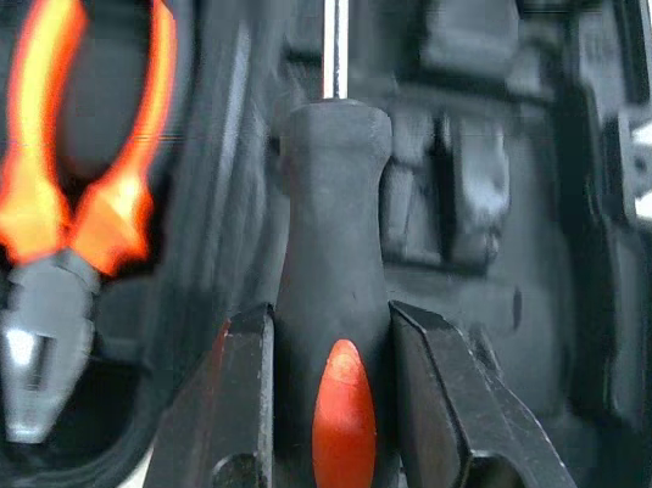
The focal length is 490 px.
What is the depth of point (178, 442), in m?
0.06
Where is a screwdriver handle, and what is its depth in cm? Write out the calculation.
Location: (334, 443)
Opposite edges: (276, 334), (388, 334)
Size in the image = 388 - 276 = 112 px
Physical size ≈ 1.9 cm
Distance from the camera = focal length · physical size / size in the image = 490 · 1.9 / 112 = 8.3 cm
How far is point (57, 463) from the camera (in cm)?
11.7
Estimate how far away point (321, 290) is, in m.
0.08
